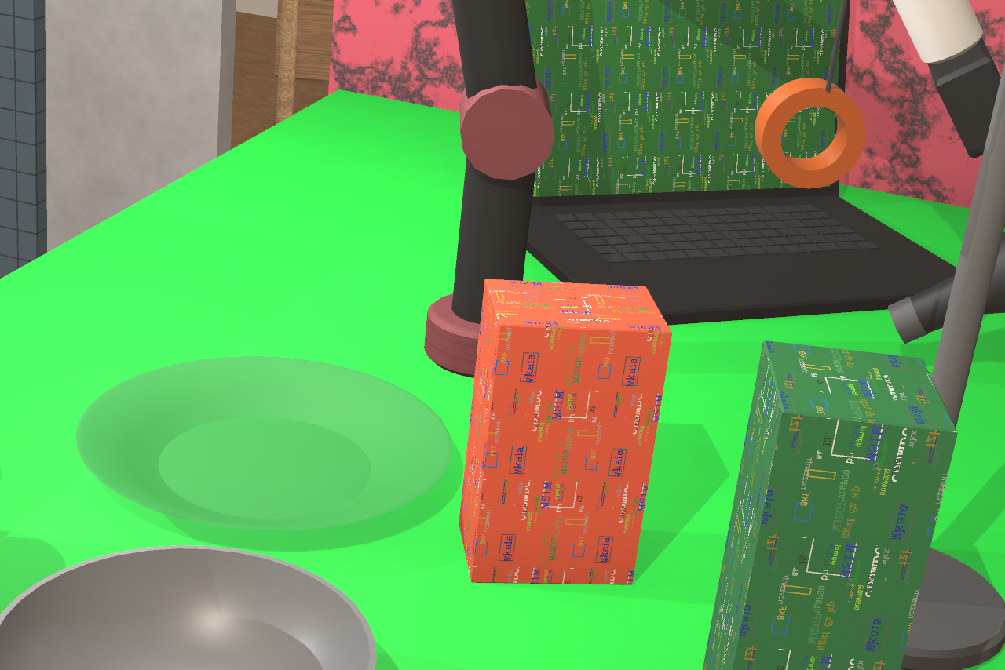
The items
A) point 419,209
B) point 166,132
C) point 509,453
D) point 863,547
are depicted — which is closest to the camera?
point 863,547

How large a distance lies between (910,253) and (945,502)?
0.44m

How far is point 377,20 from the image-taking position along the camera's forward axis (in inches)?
66.99

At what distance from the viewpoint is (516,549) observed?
0.86 metres

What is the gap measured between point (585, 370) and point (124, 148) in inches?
56.16

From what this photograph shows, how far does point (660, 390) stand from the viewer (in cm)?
83.6

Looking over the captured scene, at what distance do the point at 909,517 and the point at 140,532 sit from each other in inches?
16.53

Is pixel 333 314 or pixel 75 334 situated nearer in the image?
pixel 75 334

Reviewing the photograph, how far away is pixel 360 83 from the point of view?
173.3 cm

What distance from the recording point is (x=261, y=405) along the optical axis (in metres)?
1.02

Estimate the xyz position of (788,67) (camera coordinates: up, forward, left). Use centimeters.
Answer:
(24.7, 149.0, -26.4)

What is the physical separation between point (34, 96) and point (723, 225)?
1.54 meters

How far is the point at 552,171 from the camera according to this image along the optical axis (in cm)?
141.5

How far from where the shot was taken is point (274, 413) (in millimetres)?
1017

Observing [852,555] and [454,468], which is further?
[454,468]

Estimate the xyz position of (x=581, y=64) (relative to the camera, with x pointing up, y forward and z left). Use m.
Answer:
(0.235, 1.406, -0.069)

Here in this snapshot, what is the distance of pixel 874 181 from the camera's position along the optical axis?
5.263 feet

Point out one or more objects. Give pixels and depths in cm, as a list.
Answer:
- plate [264, 443]: 98.1 cm
